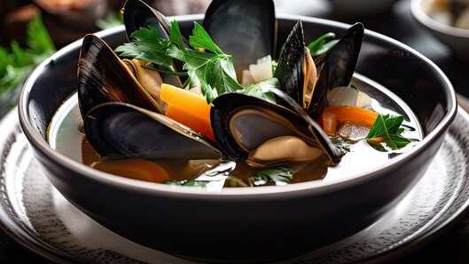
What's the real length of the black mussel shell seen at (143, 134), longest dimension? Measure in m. 0.057 metres
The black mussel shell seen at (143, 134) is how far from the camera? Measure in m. 0.460 metres
